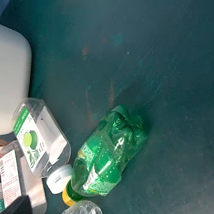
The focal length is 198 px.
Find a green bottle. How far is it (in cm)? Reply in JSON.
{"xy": [107, 155], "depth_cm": 22.9}
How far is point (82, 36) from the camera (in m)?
0.338
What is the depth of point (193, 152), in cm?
22.0
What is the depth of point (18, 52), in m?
0.380
